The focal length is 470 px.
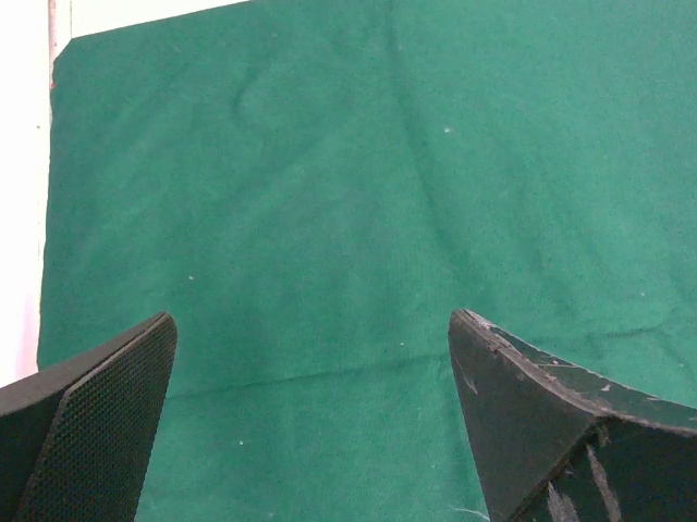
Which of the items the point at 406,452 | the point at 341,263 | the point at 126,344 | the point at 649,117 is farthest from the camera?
the point at 649,117

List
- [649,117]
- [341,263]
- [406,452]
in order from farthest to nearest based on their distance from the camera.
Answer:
[649,117], [341,263], [406,452]

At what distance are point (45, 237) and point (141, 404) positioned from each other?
29.7 centimetres

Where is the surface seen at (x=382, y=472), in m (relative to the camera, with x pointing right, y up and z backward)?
(0.020, -0.130, -0.291)

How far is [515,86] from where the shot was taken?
353 mm

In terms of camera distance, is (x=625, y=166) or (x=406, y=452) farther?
(x=625, y=166)

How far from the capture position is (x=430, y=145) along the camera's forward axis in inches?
13.51

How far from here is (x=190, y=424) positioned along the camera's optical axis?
299 mm

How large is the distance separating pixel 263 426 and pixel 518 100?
0.29m

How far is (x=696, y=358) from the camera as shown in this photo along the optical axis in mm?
305

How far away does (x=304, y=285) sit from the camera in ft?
1.05

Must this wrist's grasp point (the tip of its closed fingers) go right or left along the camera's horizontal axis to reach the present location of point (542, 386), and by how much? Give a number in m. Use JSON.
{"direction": "right", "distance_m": 0.048}

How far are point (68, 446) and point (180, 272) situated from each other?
10.09 inches

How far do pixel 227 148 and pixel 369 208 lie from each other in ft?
0.38

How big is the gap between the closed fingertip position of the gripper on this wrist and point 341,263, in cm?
17.6

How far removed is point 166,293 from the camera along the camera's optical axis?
0.32m

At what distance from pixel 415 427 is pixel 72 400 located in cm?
24.7

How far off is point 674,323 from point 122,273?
1.208 feet

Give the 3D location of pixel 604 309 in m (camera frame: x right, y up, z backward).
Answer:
(0.163, -0.031, -0.313)

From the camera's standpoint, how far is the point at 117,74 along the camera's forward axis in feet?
1.20

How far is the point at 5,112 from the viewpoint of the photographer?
0.35 metres

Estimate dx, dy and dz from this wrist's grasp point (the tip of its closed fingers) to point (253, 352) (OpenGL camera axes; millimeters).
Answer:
(-52, -42, -161)

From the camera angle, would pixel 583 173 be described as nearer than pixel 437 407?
No

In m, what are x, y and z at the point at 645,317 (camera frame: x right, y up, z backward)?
(0.187, -0.036, -0.311)

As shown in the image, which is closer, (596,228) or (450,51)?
(596,228)

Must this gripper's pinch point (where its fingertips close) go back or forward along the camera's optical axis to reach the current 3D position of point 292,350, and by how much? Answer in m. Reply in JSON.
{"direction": "forward", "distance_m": 0.161}

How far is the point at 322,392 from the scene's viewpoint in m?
0.30
